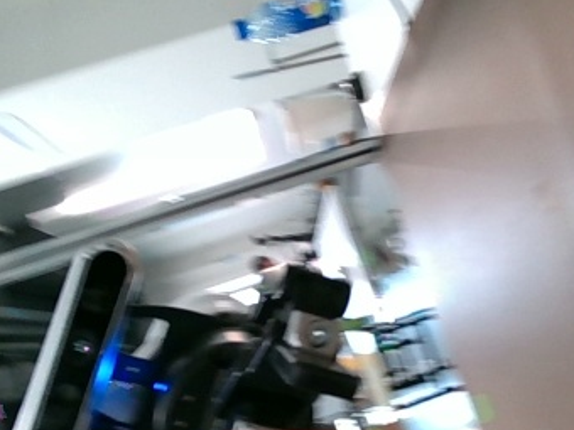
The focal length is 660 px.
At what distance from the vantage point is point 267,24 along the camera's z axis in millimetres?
1252

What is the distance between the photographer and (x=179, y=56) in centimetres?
267.9

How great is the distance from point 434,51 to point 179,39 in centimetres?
193.4

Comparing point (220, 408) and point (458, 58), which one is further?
point (458, 58)

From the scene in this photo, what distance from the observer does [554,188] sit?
0.584 metres

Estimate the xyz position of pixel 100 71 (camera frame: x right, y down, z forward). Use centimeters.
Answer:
(-70.8, -54.5, 264.0)

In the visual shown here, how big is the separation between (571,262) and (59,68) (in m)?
2.373

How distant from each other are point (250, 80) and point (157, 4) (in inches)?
22.58

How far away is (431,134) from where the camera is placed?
924mm

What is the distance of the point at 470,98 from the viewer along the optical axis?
0.734m

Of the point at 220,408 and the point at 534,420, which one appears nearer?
the point at 220,408

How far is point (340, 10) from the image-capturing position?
1.254m

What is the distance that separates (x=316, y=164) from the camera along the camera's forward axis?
1.293 m

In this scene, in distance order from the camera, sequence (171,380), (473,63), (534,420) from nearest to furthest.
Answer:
(171,380) < (473,63) < (534,420)

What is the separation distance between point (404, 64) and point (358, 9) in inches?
8.93

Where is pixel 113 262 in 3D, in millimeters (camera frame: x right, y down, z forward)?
(-70, 20, 276)

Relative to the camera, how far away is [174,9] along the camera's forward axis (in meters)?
2.601

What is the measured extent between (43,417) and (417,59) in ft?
2.430

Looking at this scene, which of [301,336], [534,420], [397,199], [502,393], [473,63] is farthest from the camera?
[397,199]

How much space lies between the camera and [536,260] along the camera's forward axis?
67.8cm

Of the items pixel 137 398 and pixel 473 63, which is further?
pixel 473 63

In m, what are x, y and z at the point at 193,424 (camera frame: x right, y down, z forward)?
(-0.038, 0.086, 0.266)

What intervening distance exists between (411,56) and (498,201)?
0.276 meters
